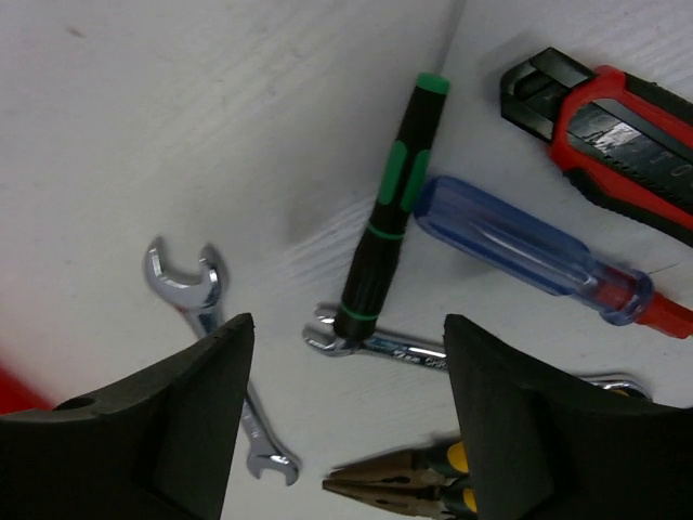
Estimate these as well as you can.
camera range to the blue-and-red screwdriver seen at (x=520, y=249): 0.142 meters
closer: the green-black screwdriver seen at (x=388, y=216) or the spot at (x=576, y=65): the spot at (x=576, y=65)
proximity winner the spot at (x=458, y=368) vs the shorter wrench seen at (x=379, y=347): the spot at (x=458, y=368)
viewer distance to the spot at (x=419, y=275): 0.167 meters
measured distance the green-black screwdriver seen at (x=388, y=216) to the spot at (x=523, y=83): 0.056 meters
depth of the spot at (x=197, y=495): 0.098 meters
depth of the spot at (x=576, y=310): 0.164 meters
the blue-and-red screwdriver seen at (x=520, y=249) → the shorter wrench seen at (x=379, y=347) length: 0.076 meters
